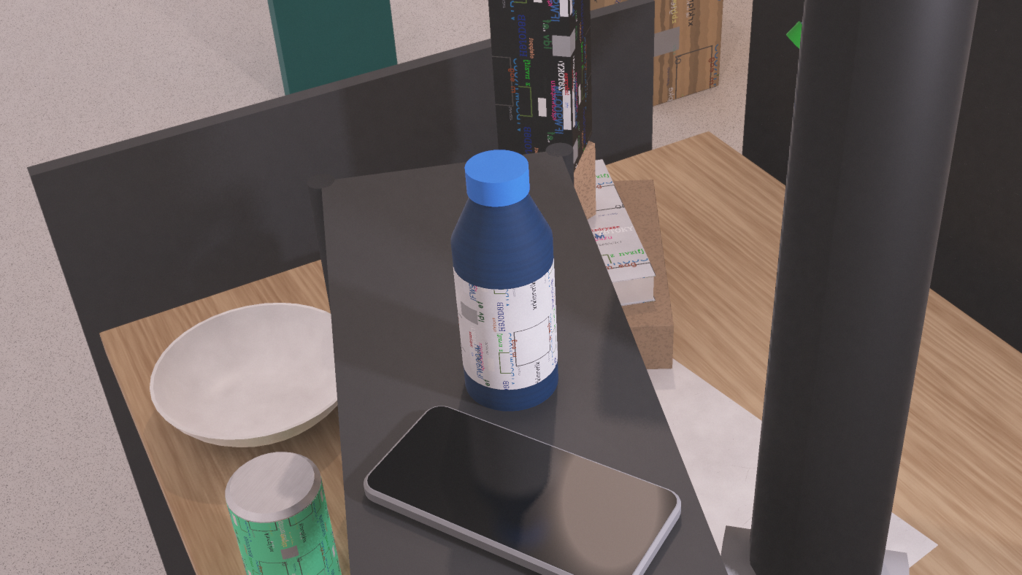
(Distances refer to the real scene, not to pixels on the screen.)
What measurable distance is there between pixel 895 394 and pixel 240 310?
685 mm

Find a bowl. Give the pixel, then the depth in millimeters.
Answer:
(249, 375), 1103 millimeters

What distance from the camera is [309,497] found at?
81.8cm

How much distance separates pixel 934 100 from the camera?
51.7cm

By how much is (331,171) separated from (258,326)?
300 mm

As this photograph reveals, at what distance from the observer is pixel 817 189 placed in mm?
548

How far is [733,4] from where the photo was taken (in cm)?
342.3

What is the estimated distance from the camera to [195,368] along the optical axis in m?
1.09

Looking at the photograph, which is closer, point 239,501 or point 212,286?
point 239,501

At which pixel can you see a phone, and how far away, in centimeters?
(523, 498), 56.5 centimeters

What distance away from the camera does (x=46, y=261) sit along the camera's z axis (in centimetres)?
256.6

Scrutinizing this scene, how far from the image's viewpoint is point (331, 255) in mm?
748

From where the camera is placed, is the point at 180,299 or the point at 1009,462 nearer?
the point at 1009,462

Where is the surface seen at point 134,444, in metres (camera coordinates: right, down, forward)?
(-0.448, 0.186, 1.432)

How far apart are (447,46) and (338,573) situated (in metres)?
2.57

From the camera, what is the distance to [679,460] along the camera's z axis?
1.937ft

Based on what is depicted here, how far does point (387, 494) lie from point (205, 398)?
0.55 metres

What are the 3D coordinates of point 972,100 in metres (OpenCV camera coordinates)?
(0.427, -0.173, 1.114)

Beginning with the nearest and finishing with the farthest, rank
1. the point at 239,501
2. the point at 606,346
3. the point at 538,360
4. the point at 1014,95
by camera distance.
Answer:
the point at 538,360, the point at 606,346, the point at 239,501, the point at 1014,95
